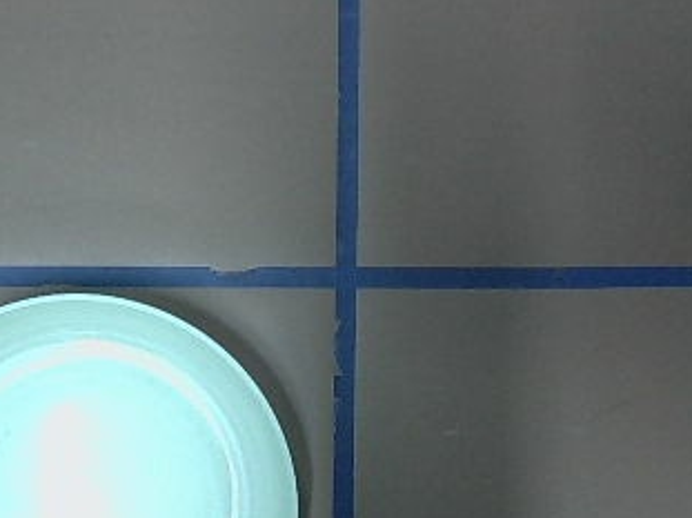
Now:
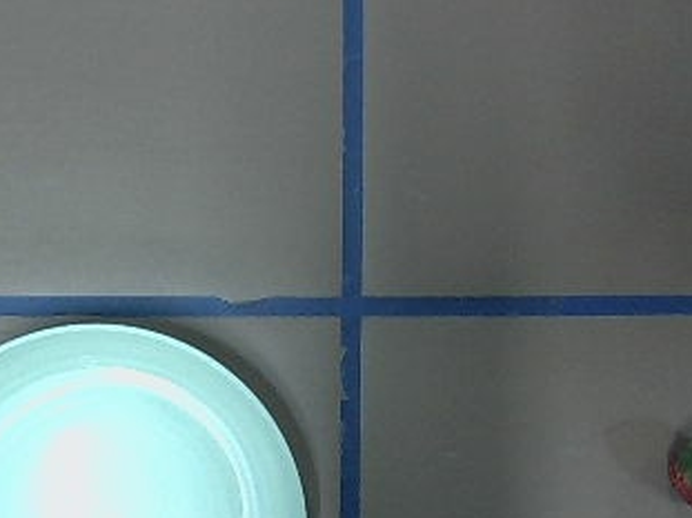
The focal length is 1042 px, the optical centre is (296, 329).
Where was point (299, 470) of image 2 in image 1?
[290, 448]
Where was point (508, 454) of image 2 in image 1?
[509, 433]
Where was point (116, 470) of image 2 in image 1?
[101, 447]
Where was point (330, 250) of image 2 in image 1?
[324, 218]
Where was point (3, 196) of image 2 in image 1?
out of view
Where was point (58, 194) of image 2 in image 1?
[41, 159]
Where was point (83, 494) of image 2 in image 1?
[66, 472]
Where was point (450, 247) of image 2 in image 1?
[450, 216]
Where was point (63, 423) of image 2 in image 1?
[45, 398]
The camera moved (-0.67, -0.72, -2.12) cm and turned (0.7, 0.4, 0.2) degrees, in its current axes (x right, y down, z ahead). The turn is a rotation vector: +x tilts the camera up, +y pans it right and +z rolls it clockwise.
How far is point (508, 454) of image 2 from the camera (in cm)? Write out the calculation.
Same point in image 1: (509, 433)
Lens distortion: small
Without the rotation = (509, 433) rotated by (-0.7, -0.4, -0.2) degrees = (502, 445)
Shift in y = 445 - 454 = -9 px, too small to triangulate
Depth ≈ 51.6 cm
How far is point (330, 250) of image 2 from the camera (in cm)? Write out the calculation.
Same point in image 1: (324, 218)
Lens distortion: small
Without the rotation = (324, 218) rotated by (-0.7, -0.4, -0.2) degrees = (316, 231)
Shift in y = 231 - 250 = -19 px
Pixels from centre = 231 - 329 = -98 px
Depth = (focal length × move down - pixels from centre × move ahead) / shift = (1042 × (-0.72) - (-98) × (-2.12)) / (-19) = (-750.24 - 207.76) / (-19) = -958 / (-19) = 50.4 cm
